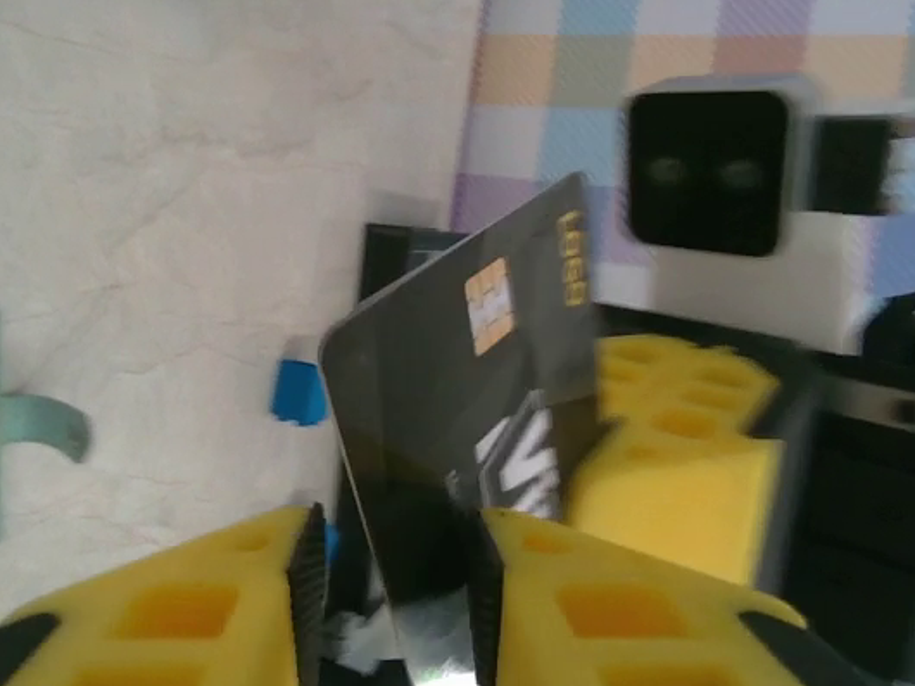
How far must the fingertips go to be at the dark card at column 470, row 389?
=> 2.3 cm
